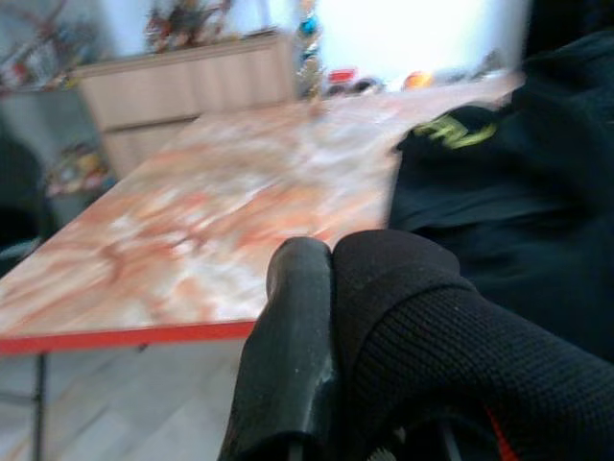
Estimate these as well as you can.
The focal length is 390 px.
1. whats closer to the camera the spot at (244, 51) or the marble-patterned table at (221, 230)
The marble-patterned table at (221, 230)
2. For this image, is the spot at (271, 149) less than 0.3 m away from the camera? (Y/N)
N
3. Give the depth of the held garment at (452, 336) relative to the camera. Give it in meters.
About 0.07 m
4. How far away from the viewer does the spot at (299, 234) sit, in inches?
About 15 in
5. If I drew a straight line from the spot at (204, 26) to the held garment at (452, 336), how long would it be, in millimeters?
About 1387 mm
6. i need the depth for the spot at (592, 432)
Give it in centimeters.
About 7 cm
